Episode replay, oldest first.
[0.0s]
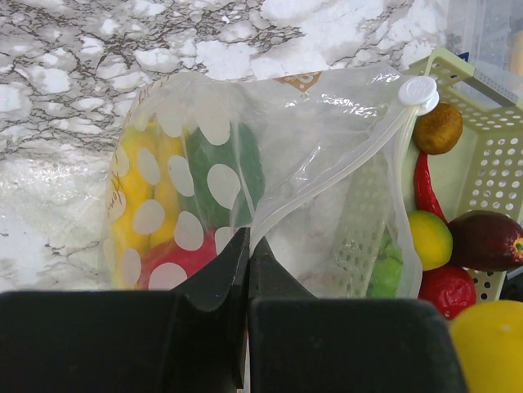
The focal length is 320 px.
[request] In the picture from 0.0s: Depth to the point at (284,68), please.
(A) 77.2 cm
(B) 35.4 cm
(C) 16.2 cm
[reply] (B) 35.4 cm
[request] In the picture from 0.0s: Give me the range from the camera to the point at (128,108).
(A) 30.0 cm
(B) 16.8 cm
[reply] (A) 30.0 cm
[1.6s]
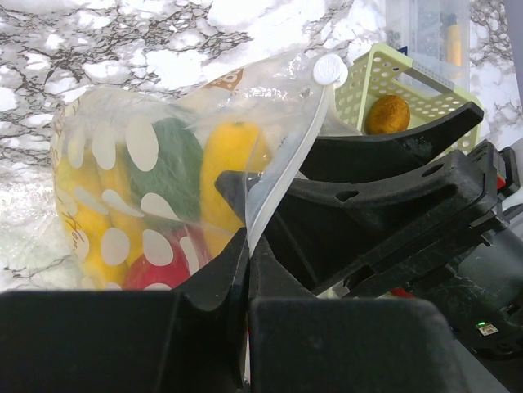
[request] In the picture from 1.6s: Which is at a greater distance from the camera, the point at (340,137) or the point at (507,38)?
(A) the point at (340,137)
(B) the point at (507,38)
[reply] (B) the point at (507,38)
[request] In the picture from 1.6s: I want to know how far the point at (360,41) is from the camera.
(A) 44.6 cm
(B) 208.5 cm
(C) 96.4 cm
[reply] (A) 44.6 cm
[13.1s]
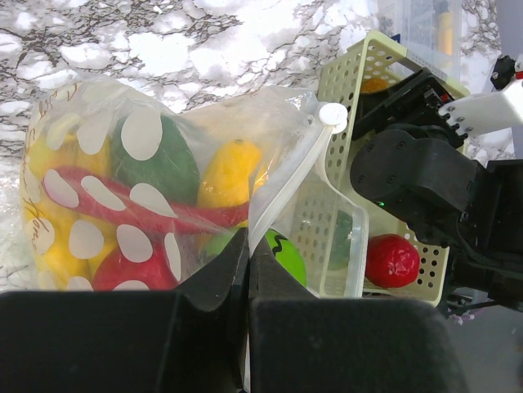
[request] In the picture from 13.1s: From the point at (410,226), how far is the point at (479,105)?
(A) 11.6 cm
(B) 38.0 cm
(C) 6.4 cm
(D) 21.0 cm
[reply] (A) 11.6 cm
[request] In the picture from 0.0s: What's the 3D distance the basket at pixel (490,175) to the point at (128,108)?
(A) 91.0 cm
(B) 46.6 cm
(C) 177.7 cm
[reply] (B) 46.6 cm
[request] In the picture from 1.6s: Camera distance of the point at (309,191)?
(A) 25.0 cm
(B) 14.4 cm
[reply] (B) 14.4 cm
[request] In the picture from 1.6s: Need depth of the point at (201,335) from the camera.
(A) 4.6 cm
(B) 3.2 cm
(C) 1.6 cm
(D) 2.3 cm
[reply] (A) 4.6 cm
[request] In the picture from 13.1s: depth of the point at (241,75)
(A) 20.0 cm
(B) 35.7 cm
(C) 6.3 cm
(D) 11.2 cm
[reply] (B) 35.7 cm
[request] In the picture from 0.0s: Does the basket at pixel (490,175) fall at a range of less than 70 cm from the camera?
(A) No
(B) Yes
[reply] (B) Yes
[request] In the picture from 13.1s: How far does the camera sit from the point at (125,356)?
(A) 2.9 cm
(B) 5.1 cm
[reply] (A) 2.9 cm
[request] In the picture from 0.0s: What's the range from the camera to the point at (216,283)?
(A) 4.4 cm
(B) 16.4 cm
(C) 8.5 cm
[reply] (C) 8.5 cm
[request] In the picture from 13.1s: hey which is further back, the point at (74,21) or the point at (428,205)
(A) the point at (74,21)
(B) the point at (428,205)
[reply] (A) the point at (74,21)
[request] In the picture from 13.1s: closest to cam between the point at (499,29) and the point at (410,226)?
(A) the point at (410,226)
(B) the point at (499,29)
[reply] (A) the point at (410,226)
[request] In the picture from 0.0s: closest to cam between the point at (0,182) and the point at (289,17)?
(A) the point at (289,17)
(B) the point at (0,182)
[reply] (B) the point at (0,182)
